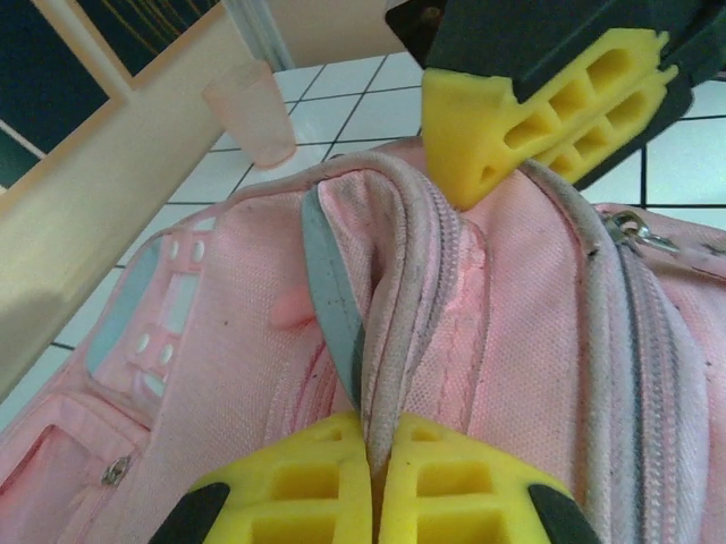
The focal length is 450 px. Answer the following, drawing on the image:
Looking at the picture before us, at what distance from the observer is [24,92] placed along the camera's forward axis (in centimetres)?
44.4

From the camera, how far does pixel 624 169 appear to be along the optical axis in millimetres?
342

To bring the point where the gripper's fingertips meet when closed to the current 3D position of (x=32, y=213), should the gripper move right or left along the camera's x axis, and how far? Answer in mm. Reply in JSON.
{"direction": "left", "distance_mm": 338}

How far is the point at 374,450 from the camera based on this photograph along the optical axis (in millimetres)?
75

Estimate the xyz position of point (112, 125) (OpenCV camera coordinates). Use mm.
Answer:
(-292, -176, 523)

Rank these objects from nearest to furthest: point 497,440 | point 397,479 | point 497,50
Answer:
1. point 397,479
2. point 497,440
3. point 497,50

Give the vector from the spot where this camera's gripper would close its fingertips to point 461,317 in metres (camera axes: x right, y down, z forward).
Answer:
(0.020, -0.025, 0.004)

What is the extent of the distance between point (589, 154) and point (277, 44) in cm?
69.9

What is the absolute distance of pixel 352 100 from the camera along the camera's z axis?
1.831ft

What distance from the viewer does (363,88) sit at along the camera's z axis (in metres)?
0.568

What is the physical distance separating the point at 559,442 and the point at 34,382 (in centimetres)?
47.7

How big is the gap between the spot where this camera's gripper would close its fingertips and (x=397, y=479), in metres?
0.029

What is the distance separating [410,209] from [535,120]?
5.0cm

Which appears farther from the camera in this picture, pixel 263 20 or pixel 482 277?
pixel 263 20

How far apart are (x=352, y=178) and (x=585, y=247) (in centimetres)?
5.7

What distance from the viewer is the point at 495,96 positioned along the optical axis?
0.109 metres

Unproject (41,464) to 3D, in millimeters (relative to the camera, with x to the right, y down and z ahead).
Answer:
(-192, 114, 267)

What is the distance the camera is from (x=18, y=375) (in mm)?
434

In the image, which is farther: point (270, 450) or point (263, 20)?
point (263, 20)

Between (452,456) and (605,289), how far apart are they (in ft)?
0.157

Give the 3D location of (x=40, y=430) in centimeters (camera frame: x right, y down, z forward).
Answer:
(-19.6, 9.5, 27.2)

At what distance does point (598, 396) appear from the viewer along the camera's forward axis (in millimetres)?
83

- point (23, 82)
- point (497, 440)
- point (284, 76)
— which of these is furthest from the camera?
point (284, 76)

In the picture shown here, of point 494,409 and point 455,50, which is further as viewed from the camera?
point 455,50

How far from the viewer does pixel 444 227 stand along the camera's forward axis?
94mm

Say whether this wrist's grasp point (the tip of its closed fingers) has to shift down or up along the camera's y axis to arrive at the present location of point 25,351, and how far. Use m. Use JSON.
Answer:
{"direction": "down", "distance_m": 0.044}

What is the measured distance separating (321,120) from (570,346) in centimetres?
51.2
